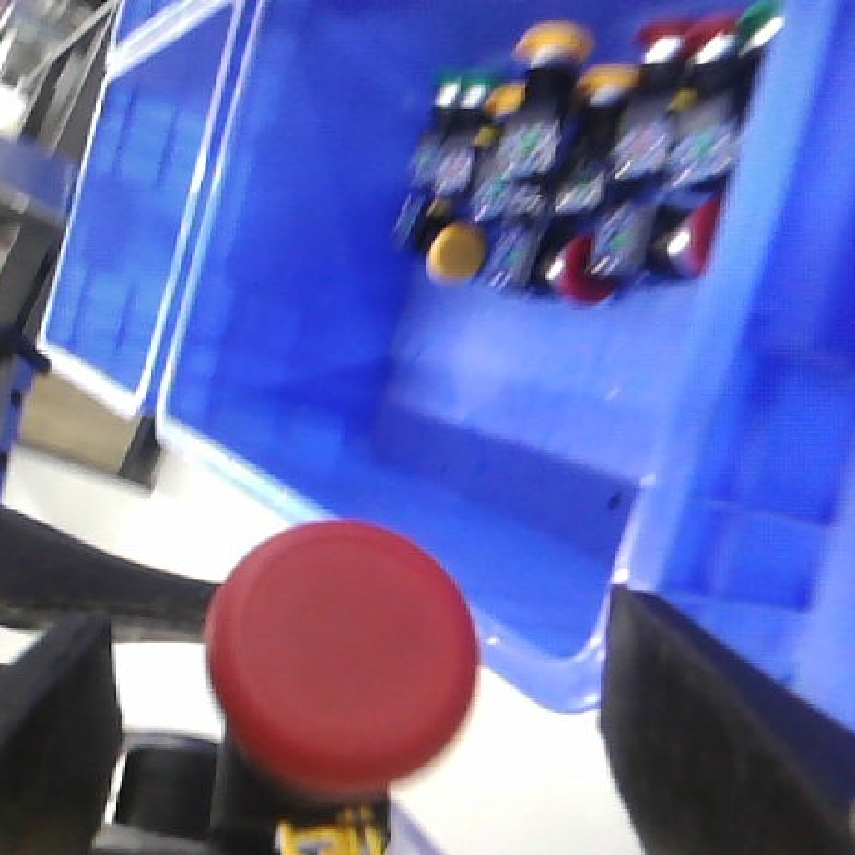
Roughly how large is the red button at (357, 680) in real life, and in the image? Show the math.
Real size: about 3.6 cm
Edge pixels: (268, 543), (415, 768)
Apparent size = sqrt((415 - 268)^2 + (768 - 543)^2) = 269 px
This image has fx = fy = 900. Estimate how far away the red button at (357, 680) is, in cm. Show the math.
Depth = focal length * real size / apparent size = 900 * 3.6 / 269 = 12.0 cm
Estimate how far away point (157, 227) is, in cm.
103.6
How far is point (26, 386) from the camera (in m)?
0.22
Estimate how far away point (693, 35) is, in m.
0.44
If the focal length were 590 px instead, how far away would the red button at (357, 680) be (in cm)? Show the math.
Depth = focal length * real size / apparent size = 590 * 3.6 / 269 = 7.9 cm
